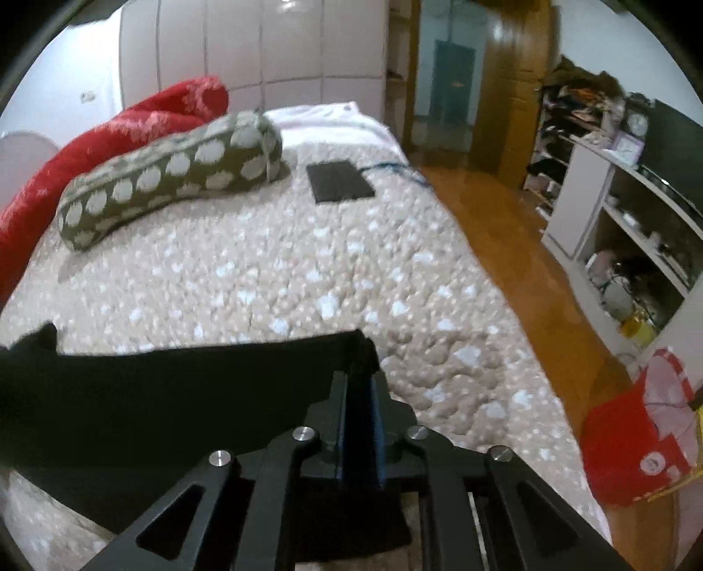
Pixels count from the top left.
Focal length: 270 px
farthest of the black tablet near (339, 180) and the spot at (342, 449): The black tablet near (339, 180).
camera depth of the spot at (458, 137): 247.2 centimetres.
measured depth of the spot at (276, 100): 144.1 centimetres.
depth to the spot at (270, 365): 14.5 centimetres.
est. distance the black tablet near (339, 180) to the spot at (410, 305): 24.4 centimetres.
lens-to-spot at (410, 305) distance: 18.6 centimetres.
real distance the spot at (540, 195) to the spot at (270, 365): 221.2 centimetres.
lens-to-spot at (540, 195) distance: 154.1 centimetres.
